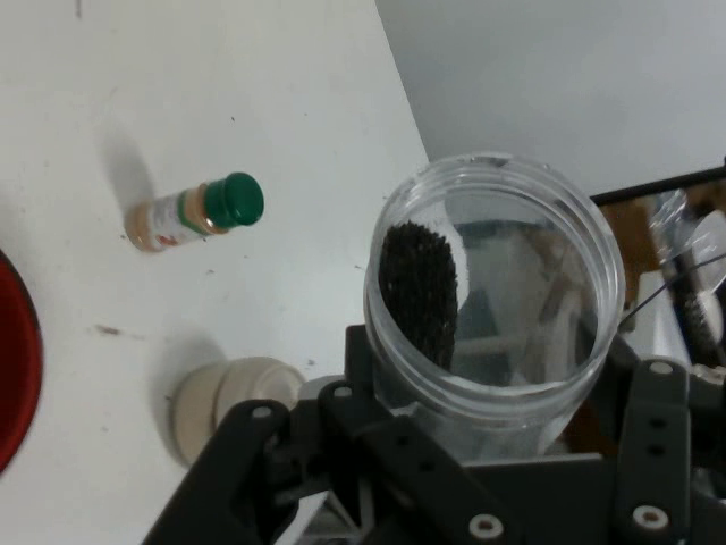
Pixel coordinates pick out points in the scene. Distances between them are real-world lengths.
How far is the spot at (514,139) to the spot at (365,244)?
491 mm.

Which one is closer to the lens, the spot at (673,199) or the spot at (57,17), in this image?
The spot at (57,17).

Locate a spice bottle with one point.
(196,212)

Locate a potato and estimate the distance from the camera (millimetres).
Not found.

